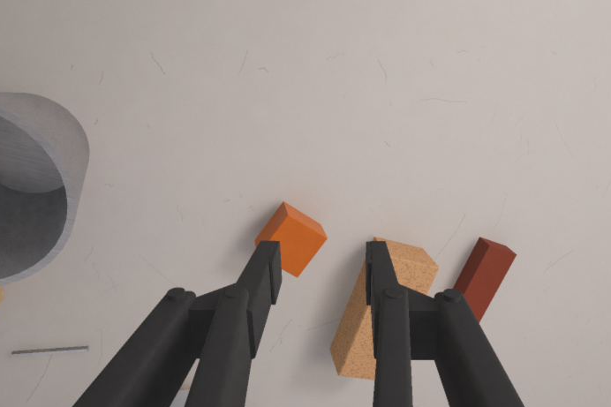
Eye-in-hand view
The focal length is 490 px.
Considering the cup near (26, 184) and the driver bit near (49, 350), the one nearest the gripper tips turns out to be the cup.
Of the block near (484, 274) and the block near (293, 237), the fingers are closer to the block near (293, 237).
The lateral shift required before the jaws line up with the box near (357, 315) is 1.3 cm to the right.
